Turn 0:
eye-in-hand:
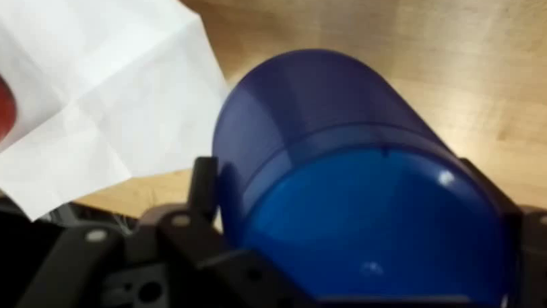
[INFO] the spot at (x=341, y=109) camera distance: 13.5 centimetres
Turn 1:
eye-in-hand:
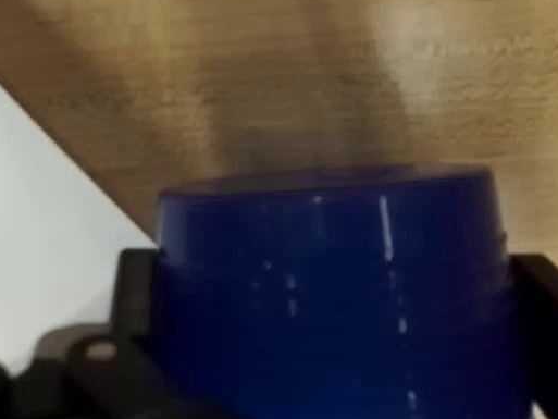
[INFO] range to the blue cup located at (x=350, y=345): 13.5 centimetres
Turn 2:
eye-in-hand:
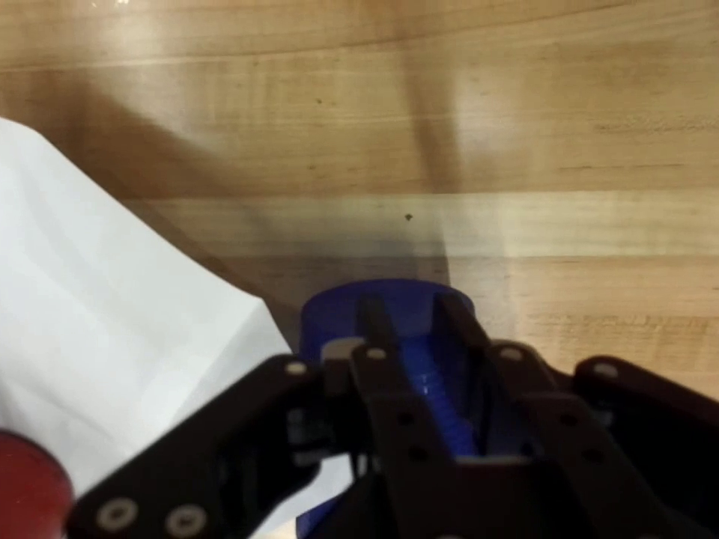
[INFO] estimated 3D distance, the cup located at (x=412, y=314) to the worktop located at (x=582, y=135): 9.1 centimetres
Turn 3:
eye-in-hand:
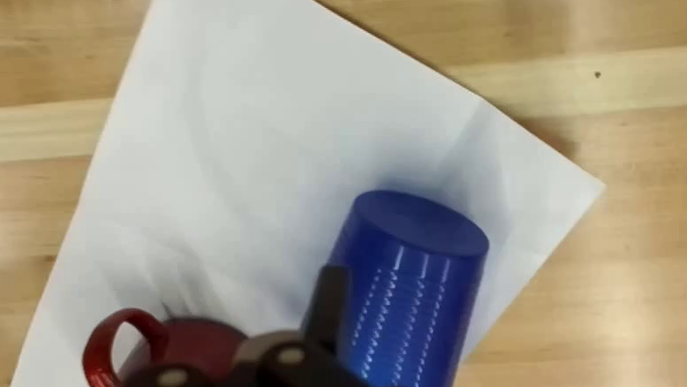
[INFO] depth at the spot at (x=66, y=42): 30.2 centimetres
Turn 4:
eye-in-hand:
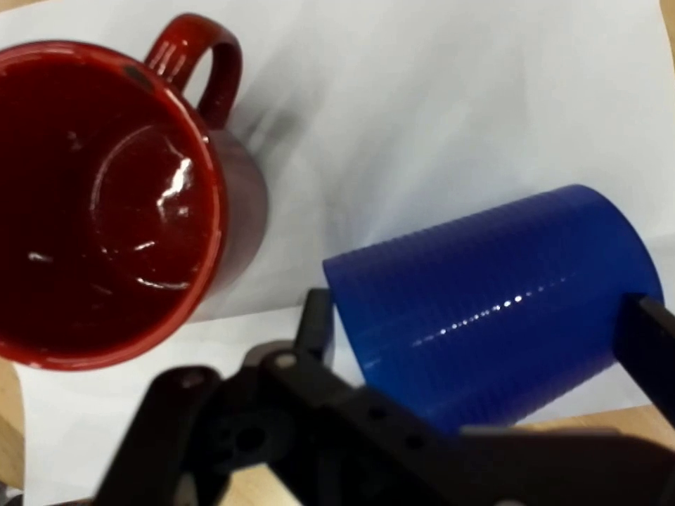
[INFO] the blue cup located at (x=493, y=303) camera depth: 14.3 centimetres
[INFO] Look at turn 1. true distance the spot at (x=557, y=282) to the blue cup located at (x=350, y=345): 4.4 centimetres
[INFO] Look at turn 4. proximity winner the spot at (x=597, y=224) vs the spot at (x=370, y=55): The spot at (x=597, y=224)
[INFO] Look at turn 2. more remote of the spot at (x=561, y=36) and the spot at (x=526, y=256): The spot at (x=526, y=256)
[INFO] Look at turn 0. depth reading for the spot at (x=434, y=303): 9.8 centimetres
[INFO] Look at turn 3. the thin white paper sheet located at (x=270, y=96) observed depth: 29.8 centimetres
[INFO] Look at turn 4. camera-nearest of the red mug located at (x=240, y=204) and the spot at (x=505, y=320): The spot at (x=505, y=320)
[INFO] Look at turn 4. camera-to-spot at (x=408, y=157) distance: 22.0 centimetres
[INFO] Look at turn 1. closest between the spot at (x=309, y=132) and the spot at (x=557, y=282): The spot at (x=557, y=282)
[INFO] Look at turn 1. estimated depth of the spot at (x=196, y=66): 19.3 centimetres
